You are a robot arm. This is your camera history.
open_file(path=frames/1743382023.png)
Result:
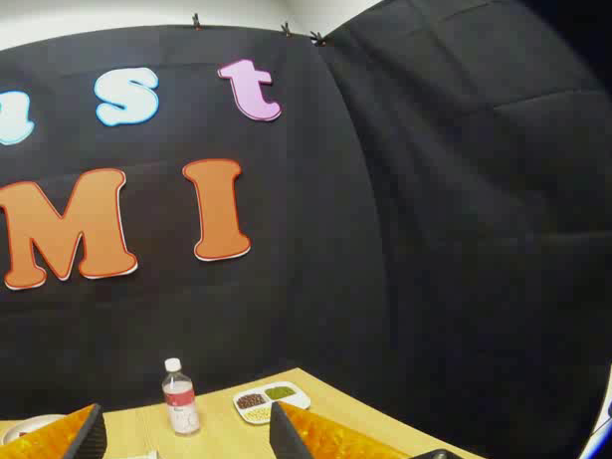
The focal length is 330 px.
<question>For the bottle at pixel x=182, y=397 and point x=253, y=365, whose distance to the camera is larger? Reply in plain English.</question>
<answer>Point x=253, y=365 lies farther out.</answer>
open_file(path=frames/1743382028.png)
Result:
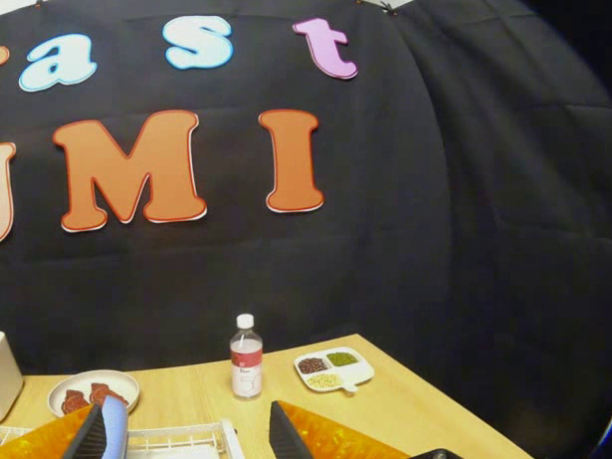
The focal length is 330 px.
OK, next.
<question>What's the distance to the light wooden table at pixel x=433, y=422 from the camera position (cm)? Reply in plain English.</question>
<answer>Close to 45.0 centimeters.</answer>
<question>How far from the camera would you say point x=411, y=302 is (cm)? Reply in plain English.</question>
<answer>It's about 95.0 centimeters away.</answer>
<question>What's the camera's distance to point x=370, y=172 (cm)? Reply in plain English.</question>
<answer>I'd say 88.9 centimeters.</answer>
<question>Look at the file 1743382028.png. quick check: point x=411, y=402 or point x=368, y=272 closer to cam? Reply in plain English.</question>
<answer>Point x=411, y=402 is the nearer one.</answer>
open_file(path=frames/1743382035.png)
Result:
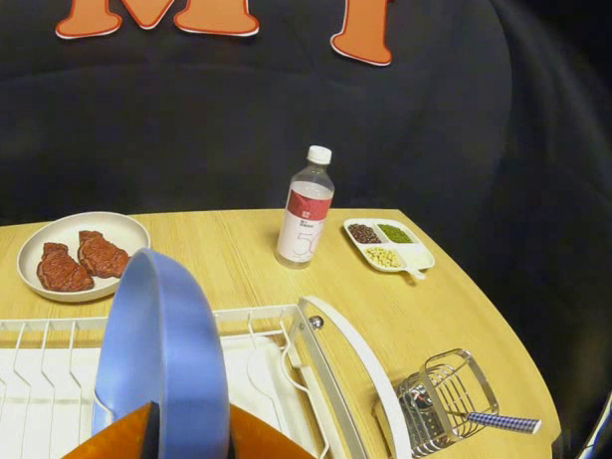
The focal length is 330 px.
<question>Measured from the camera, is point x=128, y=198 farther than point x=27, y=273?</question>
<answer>Yes</answer>
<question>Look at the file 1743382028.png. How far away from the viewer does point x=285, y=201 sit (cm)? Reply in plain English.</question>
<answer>Point x=285, y=201 sits about 79.4 centimeters away.</answer>
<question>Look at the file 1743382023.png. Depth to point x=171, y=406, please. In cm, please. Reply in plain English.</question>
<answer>That's 46.8 centimeters.</answer>
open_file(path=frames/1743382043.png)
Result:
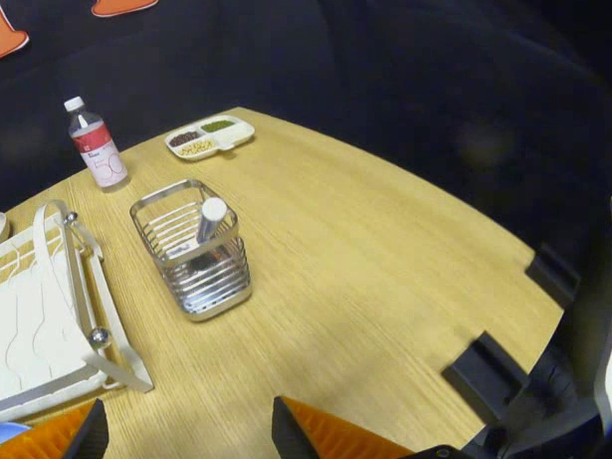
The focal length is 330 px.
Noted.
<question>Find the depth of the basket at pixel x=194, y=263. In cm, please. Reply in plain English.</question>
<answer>About 23.0 centimeters from the camera.</answer>
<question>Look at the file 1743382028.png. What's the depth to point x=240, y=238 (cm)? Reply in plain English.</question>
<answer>Around 75.5 centimeters.</answer>
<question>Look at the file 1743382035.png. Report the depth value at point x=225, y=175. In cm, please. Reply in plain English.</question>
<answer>Point x=225, y=175 sits about 61.7 centimeters away.</answer>
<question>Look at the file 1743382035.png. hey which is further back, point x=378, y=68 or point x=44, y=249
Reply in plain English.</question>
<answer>That's point x=378, y=68.</answer>
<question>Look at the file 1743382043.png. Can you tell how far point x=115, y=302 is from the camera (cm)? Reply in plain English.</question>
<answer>I'd say 27.6 centimeters.</answer>
